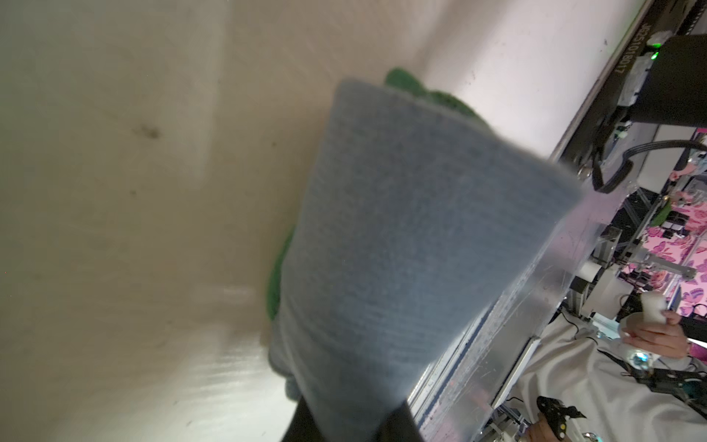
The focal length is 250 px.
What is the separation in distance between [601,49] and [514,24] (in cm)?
13.3

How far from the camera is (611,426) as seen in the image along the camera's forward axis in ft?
2.08

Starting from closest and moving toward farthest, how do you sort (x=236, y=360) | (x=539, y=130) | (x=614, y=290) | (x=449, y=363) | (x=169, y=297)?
(x=169, y=297), (x=236, y=360), (x=539, y=130), (x=449, y=363), (x=614, y=290)

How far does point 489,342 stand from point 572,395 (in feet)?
2.23

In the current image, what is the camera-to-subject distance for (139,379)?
0.238 feet

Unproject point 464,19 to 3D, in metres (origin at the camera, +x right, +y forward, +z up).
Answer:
(0.041, 0.091, 0.070)

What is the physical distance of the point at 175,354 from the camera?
76 millimetres

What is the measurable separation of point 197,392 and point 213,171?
0.247ft

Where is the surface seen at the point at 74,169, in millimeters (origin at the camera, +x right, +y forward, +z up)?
(-54, 48, 9)

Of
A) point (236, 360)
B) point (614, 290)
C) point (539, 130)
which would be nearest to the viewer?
point (236, 360)

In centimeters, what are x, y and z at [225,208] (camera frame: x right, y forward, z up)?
(-3.5, 6.7, 0.3)

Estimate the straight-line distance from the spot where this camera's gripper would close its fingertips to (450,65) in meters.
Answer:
0.11

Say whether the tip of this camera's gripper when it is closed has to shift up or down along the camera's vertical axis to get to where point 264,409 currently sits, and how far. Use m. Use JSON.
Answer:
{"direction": "down", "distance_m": 0.028}

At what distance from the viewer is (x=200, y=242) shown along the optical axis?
2.63 inches

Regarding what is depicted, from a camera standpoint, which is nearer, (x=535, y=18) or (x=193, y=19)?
(x=193, y=19)

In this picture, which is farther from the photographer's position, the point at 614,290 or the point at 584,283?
the point at 614,290

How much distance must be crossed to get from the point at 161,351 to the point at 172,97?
0.07m

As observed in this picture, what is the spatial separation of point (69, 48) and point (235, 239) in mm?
47

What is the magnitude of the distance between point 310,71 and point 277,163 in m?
0.03

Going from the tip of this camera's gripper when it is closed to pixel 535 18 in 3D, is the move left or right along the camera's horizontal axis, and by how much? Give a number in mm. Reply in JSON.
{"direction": "right", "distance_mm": 88}

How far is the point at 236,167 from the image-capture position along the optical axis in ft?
0.21

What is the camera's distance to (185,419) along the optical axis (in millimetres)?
88

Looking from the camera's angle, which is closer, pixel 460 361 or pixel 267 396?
pixel 267 396

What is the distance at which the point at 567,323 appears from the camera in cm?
78.3

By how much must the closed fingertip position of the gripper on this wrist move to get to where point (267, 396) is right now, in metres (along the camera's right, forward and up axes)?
(-0.037, 0.015, -0.022)

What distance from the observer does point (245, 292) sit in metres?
0.08

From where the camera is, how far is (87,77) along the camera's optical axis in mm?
45
